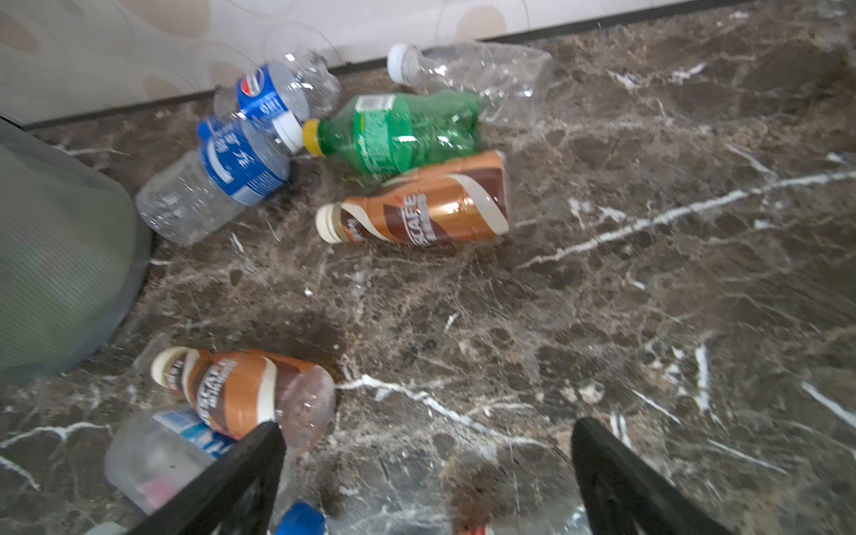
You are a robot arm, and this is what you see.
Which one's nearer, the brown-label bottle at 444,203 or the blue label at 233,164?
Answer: That would be the brown-label bottle.
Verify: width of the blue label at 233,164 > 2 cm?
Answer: Yep
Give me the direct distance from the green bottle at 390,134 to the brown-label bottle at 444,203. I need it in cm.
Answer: The distance is about 7.7 cm.
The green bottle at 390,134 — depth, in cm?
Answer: 24.1 cm, roughly.
